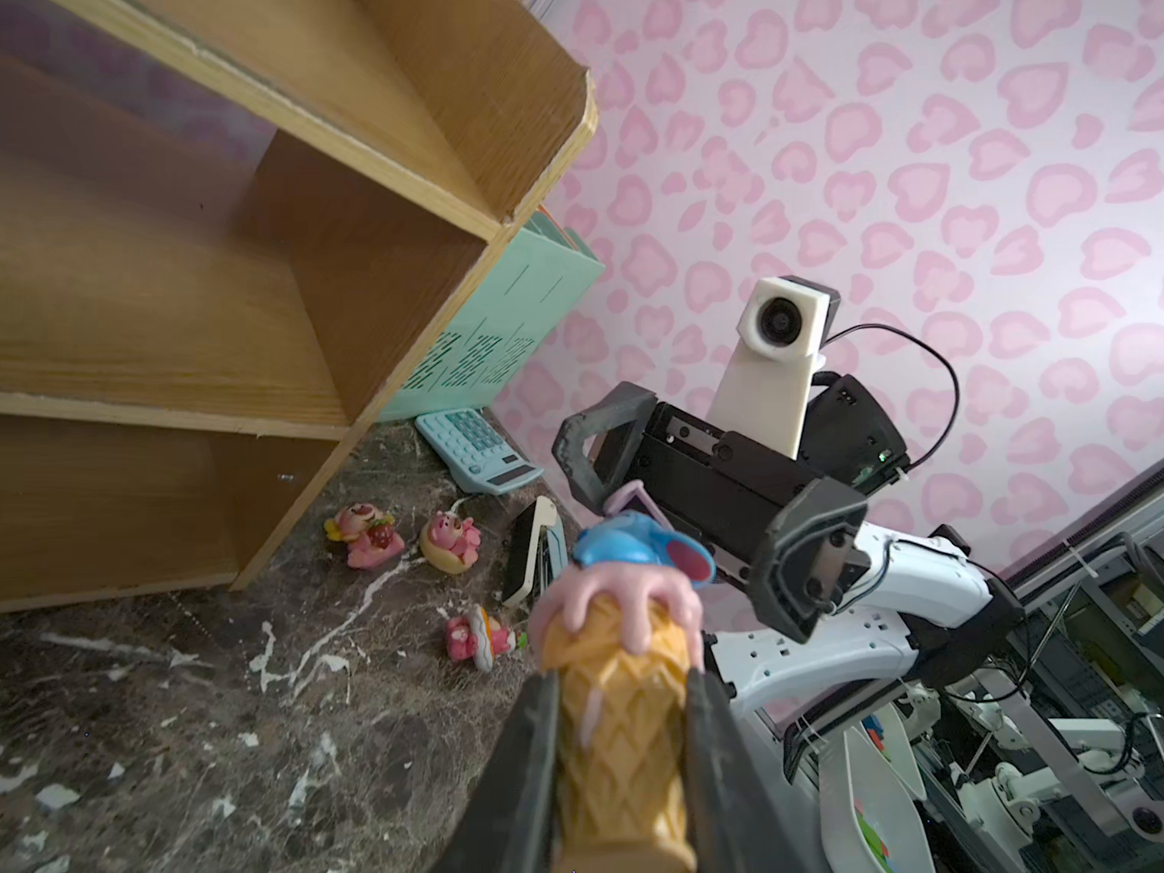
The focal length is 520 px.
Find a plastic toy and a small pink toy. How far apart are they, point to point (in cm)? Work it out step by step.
Plastic toy: at (477, 637), depth ≈ 45.6 cm
Small pink toy: at (364, 529), depth ≈ 45.5 cm
Difference in the image plane ≈ 13.4 cm
Depth difference = 45.6 − 45.5 = 0.1 cm
Straight-line distance = √(difference in the image plane² + depth difference²) = √(13.4² + 0.1²) = 13.4 cm
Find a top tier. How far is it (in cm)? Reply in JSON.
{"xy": [420, 77], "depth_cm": 32.0}
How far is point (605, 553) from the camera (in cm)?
11.0
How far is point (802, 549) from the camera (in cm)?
21.2
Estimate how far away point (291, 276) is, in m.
0.37
